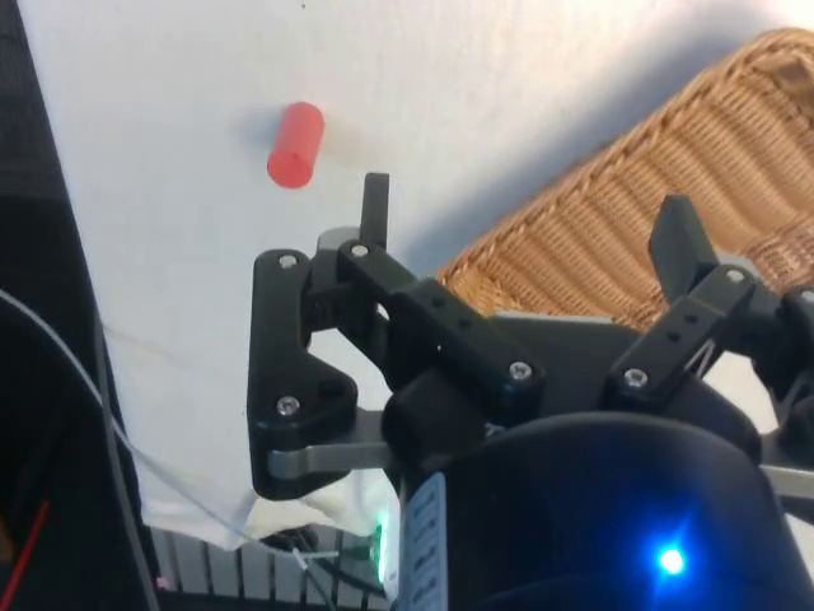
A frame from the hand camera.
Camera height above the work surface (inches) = 18.9
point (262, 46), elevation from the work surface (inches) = 0.0
